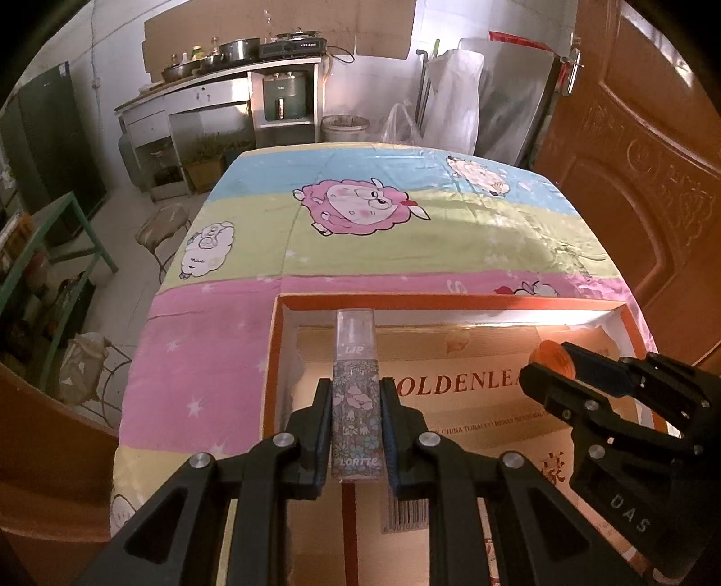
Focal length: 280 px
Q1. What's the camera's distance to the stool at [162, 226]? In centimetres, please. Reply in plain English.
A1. Roughly 80.6 cm.

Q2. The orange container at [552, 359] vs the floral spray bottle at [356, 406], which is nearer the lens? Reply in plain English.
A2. The floral spray bottle sits closer.

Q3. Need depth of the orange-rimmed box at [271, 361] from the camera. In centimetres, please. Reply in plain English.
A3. The orange-rimmed box at [271, 361] sits about 13.1 cm away.

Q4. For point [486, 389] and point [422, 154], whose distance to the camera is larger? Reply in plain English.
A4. That would be point [422, 154].

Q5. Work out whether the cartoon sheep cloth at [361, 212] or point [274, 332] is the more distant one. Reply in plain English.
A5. The cartoon sheep cloth at [361, 212] is the farther one.

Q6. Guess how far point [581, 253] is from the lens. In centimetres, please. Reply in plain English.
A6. Roughly 25.6 cm.

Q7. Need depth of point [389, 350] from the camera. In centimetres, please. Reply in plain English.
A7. About 16.7 cm from the camera.

